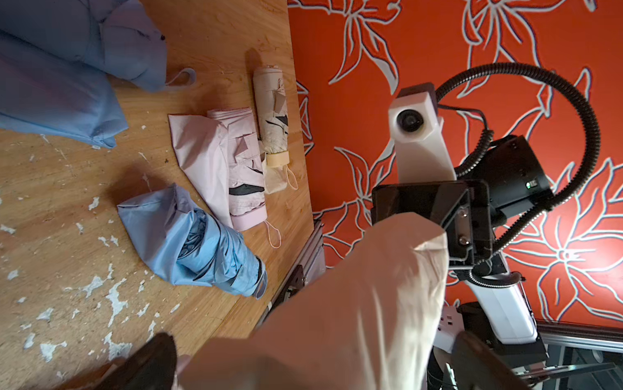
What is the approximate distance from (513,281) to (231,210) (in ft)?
1.25

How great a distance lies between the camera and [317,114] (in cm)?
77.6

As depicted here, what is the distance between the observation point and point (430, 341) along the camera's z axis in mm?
119

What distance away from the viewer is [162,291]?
0.956ft

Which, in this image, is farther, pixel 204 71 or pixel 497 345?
pixel 497 345

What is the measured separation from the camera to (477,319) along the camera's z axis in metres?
0.43

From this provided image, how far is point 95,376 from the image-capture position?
0.23 metres

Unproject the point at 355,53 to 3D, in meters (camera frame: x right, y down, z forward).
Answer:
(0.114, -0.340, 0.702)

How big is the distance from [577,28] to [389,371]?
2.643ft

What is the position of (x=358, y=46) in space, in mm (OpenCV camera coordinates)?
(119, -354, 695)

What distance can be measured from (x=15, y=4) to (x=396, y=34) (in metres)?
0.69

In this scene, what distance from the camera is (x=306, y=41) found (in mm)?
727

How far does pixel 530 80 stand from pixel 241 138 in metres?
0.66

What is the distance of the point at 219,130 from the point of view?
30.5 cm

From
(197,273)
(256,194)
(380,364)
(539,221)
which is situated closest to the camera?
(380,364)

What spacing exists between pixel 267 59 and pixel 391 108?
378 mm

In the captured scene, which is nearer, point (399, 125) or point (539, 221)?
point (399, 125)

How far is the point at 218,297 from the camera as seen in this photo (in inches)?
14.89

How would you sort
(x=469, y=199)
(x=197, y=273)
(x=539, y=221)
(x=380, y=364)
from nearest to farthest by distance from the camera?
(x=380, y=364)
(x=469, y=199)
(x=197, y=273)
(x=539, y=221)

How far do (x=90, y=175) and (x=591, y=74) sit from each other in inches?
34.73

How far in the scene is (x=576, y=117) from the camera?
608 mm

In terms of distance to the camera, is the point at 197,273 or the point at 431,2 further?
the point at 431,2

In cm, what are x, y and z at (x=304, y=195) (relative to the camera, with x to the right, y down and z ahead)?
(-1.7, 0.0, 72.3)
